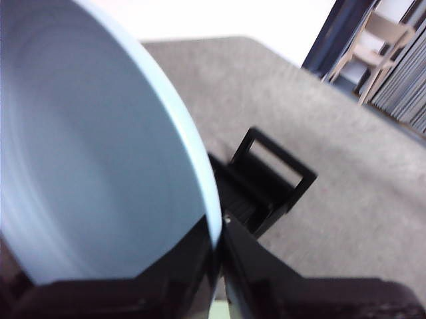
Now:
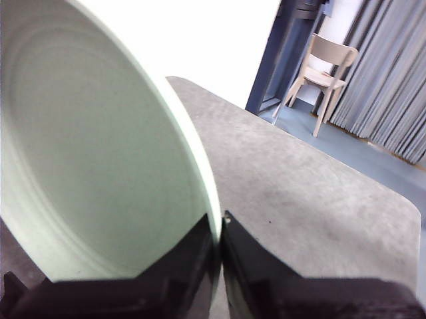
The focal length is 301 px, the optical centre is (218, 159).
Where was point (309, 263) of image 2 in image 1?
[379, 210]
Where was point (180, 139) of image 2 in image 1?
moved
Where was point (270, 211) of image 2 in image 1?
[342, 164]
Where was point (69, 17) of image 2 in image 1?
out of view
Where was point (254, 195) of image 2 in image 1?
[327, 150]
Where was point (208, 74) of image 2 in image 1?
[273, 37]
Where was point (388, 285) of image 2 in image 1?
on the gripper
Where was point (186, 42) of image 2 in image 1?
[260, 2]
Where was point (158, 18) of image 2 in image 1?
out of view
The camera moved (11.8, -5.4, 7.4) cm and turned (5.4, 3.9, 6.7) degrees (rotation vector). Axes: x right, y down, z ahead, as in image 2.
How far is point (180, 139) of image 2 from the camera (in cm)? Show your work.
Same point in image 1: it moved, so can't triangulate
Depth by eye ≈ 9.7 cm
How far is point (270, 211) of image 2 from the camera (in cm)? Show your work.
Same point in image 1: (342, 164)
Lens distortion: small
With the camera's turn undone = (342, 164) rotated by (-5.4, -3.9, -6.7) degrees = (320, 179)
Parallax in x = 320 - 270 = 50 px
Pixels from centre = 320 - 218 = 102 px
Depth = (focal length · move right - pixels from centre · move ahead) / parallax = (301 · 11.8 - 102 · 7.4) / 50 = (3551.8 - 754.8) / 50 = 2797 / 50 = 55.9 cm
